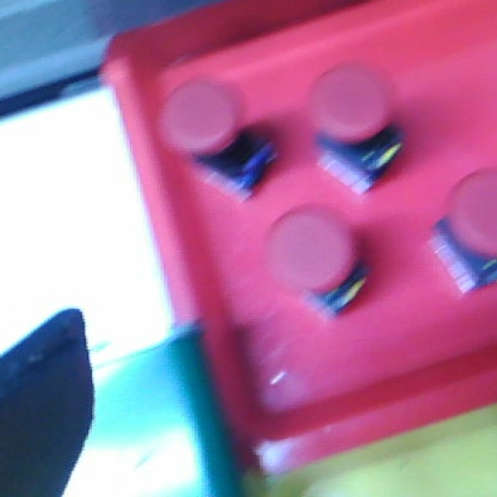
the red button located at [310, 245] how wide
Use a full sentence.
The estimated width of the red button located at [310, 245] is 36 mm.

